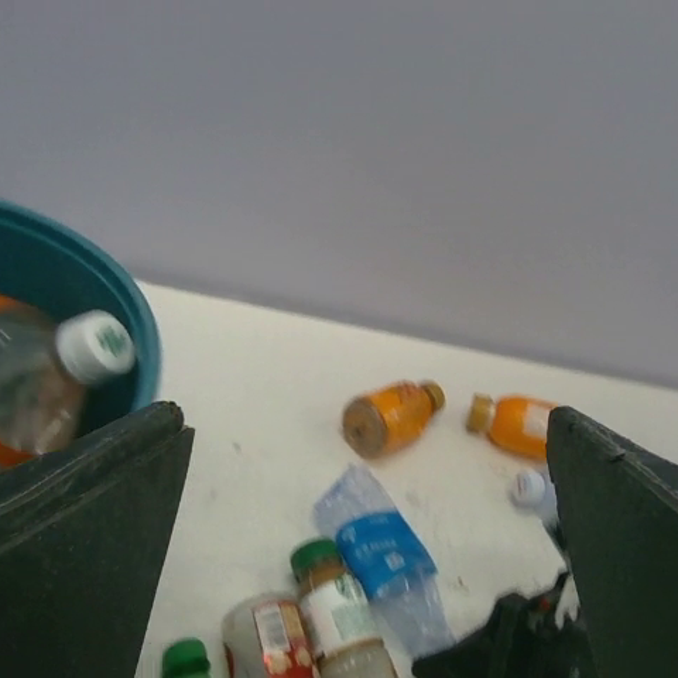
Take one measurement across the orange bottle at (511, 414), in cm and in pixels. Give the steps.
Real size ~ 6.1 cm
Endpoints: (504, 449), (516, 395)
Apparent size = sqrt((516 - 504)**2 + (449 - 395)**2) = 55 px
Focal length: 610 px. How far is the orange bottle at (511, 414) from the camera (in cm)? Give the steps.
Distance = focal length * real size / apparent size = 610 * 6.1 / 55 = 67.7 cm
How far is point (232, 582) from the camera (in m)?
0.487
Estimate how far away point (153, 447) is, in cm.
12.6
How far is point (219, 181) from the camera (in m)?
0.653
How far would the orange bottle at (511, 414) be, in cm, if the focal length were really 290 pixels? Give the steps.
Distance = focal length * real size / apparent size = 290 * 6.1 / 55 = 32.2 cm
